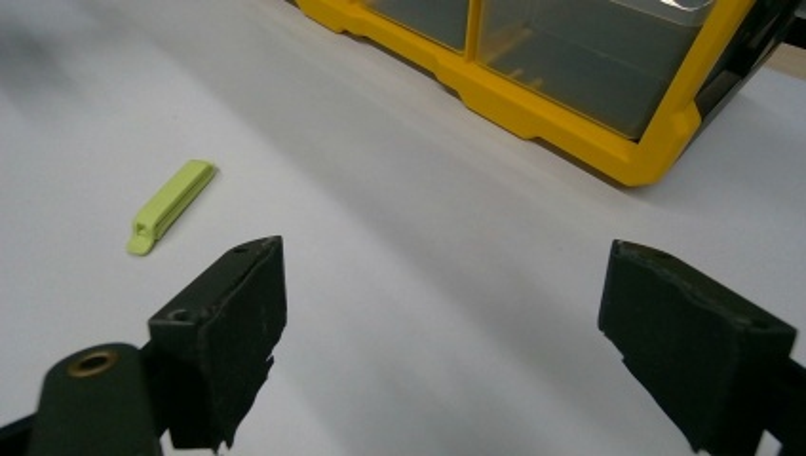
How far does the small yellow-green clip extend at its longest? Measure in centimetres.
6.4 cm
Not the length, the width: how wide is the small yellow-green clip? Measure in centimetres.
1.7 cm
